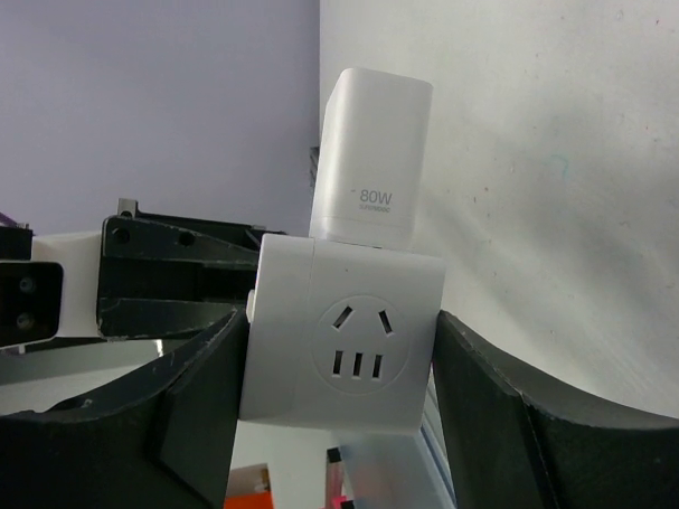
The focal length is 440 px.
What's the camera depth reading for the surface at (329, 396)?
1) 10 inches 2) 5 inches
2
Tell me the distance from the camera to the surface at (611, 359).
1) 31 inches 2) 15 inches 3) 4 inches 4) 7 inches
4
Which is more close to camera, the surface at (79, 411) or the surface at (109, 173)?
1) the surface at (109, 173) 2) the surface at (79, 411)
2
